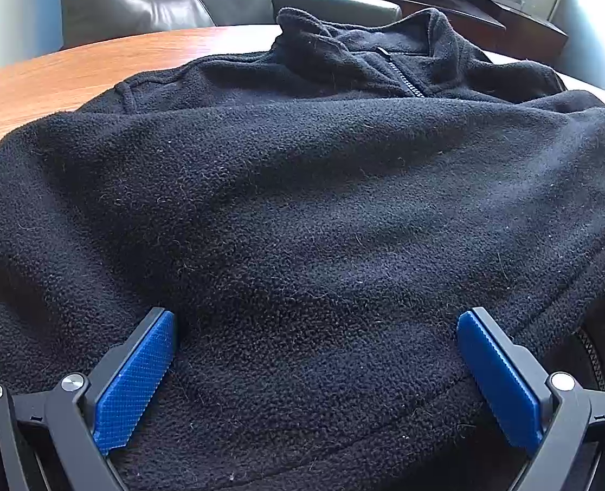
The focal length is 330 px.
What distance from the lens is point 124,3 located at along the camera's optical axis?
0.473m

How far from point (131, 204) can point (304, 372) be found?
0.317 ft

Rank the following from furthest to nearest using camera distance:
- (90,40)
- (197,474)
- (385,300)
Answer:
(90,40) → (385,300) → (197,474)

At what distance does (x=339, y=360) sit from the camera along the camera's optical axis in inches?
4.12

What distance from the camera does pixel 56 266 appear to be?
11.1cm

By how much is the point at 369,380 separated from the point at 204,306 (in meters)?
0.063

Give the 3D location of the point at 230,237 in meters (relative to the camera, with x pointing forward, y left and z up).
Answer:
(0.124, 0.027, 0.003)

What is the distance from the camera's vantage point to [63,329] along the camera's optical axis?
0.336 ft

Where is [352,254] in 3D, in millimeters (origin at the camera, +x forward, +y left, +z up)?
(121, -18, -3)

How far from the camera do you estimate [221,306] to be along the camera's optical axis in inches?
4.59

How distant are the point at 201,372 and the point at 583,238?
0.550ft

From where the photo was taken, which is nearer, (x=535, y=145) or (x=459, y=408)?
(x=459, y=408)

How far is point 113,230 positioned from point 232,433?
0.309 feet

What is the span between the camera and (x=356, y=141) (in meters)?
0.142

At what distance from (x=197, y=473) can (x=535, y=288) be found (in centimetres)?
13.6

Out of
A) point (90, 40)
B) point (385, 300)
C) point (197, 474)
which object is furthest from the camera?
point (90, 40)

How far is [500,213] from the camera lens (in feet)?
0.424

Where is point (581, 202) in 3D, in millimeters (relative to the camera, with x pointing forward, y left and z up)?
(125, -140, 18)

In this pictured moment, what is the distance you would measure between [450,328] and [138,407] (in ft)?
0.343

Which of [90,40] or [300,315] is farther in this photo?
[90,40]

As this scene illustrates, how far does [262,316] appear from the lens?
0.371 feet

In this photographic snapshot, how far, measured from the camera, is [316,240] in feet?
0.404
